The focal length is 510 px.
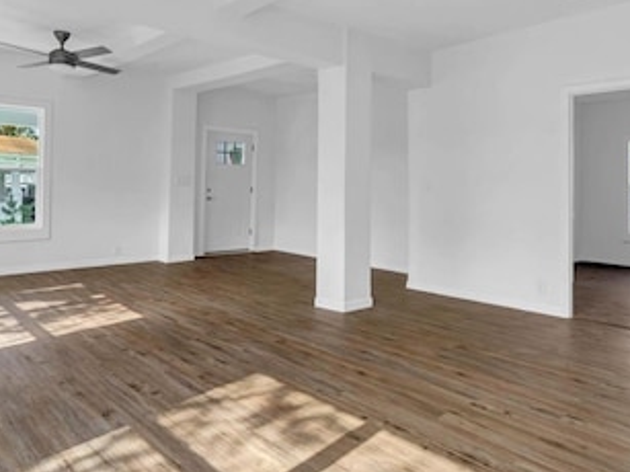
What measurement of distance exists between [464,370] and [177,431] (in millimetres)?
1853

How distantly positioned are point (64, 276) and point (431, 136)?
186 inches

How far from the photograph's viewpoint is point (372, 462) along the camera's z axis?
229 centimetres

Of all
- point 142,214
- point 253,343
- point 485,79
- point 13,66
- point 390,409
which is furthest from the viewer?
point 142,214

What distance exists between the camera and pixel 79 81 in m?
6.61

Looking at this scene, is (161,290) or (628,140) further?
(628,140)

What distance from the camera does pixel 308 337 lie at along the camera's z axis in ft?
13.3

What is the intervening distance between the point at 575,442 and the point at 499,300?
2764 mm

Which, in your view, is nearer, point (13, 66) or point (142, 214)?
point (13, 66)

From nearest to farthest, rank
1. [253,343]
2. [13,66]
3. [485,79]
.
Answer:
[253,343], [485,79], [13,66]

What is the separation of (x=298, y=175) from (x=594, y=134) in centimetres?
491

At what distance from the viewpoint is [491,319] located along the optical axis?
4.66 meters

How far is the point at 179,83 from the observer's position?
6944 mm

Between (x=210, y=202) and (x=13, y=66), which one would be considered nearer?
(x=13, y=66)

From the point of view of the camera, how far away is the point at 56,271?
6.55 m

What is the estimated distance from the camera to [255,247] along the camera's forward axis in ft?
29.3

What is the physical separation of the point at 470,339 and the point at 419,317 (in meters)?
0.72

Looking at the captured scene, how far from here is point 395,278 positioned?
267 inches

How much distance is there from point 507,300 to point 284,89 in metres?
4.84

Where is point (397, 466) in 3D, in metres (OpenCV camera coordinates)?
(0.35, 0.97, 2.26)

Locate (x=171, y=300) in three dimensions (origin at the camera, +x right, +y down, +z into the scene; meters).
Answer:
(-1.45, 0.63, 5.22)

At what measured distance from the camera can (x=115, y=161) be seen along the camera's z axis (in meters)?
7.07

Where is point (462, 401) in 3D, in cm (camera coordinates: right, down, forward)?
(82, 90, 293)
